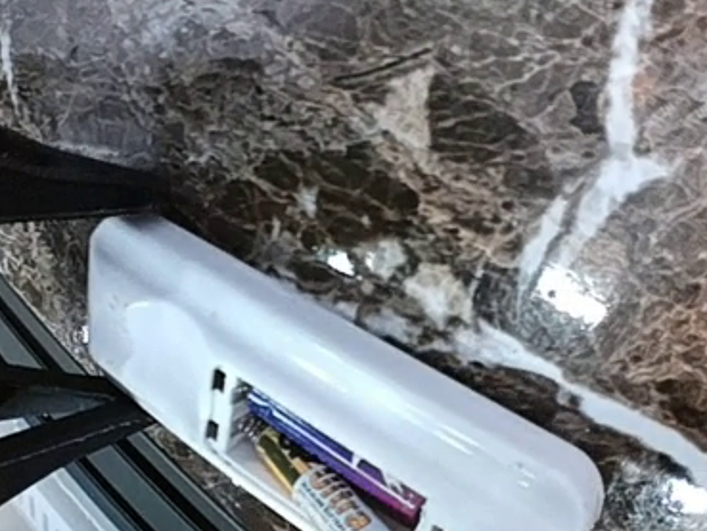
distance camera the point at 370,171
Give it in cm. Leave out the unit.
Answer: 12.4
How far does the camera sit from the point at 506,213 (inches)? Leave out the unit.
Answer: 4.4
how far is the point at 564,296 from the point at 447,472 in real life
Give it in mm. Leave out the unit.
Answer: 36
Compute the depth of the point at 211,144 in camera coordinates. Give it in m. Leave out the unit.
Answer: 0.147
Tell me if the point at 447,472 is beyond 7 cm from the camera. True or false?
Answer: True
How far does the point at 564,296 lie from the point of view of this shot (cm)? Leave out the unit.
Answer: 10.8
